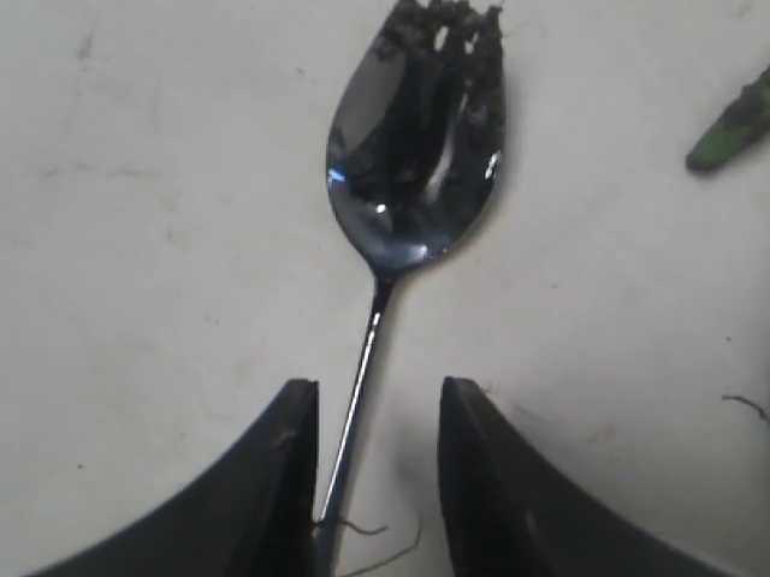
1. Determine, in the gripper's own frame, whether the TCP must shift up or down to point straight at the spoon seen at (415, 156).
Up.
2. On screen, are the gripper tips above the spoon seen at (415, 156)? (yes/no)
No.
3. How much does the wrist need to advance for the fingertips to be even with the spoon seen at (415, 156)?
1.3 inches.
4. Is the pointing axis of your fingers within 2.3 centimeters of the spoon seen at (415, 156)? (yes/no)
No.
